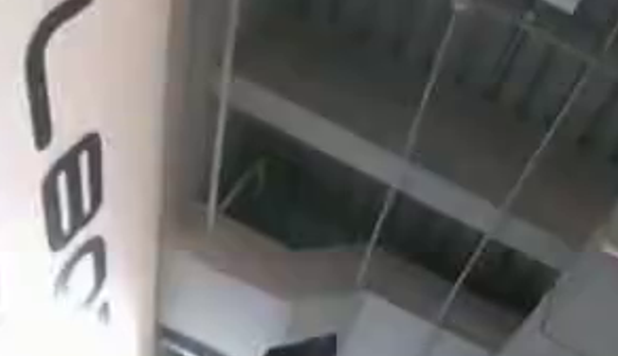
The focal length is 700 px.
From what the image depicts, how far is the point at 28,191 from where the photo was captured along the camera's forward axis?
3.405 metres

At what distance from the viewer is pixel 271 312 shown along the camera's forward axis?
5.308 metres

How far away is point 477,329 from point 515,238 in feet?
4.325

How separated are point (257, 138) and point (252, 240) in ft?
2.461

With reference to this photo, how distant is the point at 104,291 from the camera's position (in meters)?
4.875

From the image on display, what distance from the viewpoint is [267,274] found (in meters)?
5.239

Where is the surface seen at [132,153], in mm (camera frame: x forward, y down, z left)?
(4169, -133, 943)

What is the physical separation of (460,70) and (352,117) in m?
0.707

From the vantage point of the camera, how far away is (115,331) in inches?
218.17

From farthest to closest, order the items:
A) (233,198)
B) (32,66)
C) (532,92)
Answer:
(233,198) → (532,92) → (32,66)

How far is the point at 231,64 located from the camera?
4.112m

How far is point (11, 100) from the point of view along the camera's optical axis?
9.590 feet

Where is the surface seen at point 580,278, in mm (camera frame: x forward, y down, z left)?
(2905, 442, -1182)

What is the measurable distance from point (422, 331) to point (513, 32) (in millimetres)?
2417

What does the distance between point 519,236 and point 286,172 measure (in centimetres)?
204.7

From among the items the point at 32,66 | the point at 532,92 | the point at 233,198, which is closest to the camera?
the point at 32,66

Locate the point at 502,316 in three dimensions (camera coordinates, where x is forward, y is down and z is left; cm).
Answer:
(512.2, 104.8, -145.3)

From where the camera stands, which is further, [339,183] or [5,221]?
[339,183]

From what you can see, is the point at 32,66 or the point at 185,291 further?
the point at 185,291

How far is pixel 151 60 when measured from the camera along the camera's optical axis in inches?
148.46

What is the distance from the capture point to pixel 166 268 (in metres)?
5.559

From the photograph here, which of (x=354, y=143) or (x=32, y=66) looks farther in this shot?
(x=354, y=143)

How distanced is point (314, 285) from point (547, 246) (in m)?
1.914
